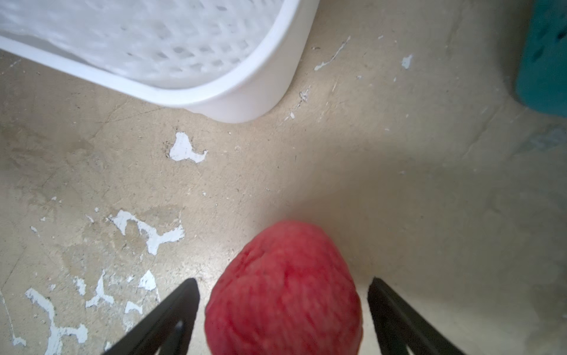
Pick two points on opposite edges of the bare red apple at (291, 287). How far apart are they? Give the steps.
True span ≈ 5.9 cm
Endpoints: (213, 287), (355, 287)
Span in pixels = 355 - 213 = 142 px
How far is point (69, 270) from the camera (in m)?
0.165
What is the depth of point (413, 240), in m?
0.121
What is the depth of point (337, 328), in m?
0.070
